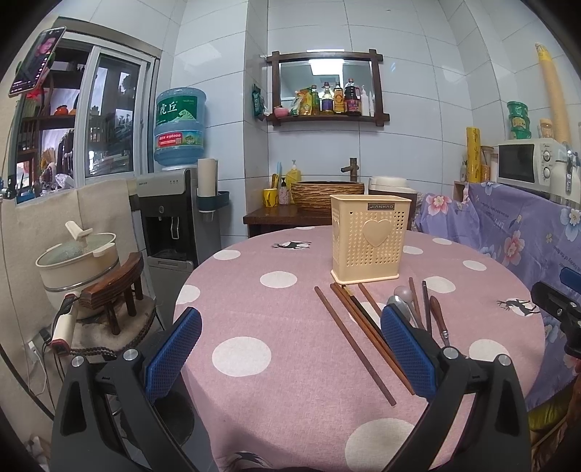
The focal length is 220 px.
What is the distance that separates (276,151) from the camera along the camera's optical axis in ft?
4.50

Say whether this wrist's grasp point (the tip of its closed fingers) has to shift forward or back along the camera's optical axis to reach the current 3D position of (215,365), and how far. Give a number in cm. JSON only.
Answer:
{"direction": "forward", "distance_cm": 8.6}

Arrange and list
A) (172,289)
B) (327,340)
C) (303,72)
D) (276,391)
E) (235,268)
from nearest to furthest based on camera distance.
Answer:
1. (276,391)
2. (327,340)
3. (235,268)
4. (172,289)
5. (303,72)

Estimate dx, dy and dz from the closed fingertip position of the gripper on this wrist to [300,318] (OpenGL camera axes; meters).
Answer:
(0.013, -0.072, -0.174)

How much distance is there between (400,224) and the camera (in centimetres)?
36.7

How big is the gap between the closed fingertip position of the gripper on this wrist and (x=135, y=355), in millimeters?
91

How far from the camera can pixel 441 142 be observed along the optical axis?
44.47 inches

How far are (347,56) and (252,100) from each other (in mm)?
716

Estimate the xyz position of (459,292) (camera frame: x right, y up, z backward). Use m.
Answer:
(0.316, -0.092, -0.322)

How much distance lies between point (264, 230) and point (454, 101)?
157.4 cm

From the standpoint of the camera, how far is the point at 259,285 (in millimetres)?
400

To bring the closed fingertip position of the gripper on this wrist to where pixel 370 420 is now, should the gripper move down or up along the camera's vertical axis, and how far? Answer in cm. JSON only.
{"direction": "down", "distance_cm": 12.3}

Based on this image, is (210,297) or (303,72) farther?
(303,72)

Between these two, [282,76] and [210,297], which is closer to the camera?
[210,297]

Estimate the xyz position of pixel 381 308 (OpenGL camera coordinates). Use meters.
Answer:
(0.137, -0.099, -0.311)

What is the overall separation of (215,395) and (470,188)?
4.828ft

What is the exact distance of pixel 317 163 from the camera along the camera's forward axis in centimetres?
134.8

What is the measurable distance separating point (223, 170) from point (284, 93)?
0.73 metres

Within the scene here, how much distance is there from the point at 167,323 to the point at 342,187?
1.20 meters

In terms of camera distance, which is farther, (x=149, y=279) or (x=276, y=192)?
(x=276, y=192)

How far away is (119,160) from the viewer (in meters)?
0.81

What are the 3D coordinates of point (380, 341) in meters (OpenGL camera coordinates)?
(0.111, -0.122, -0.241)

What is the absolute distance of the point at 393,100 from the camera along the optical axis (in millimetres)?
1114

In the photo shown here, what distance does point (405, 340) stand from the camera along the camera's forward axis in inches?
3.07

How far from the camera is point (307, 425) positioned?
0.478 ft

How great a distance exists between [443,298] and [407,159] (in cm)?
121.4

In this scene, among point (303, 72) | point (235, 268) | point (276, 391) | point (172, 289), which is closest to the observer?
point (276, 391)
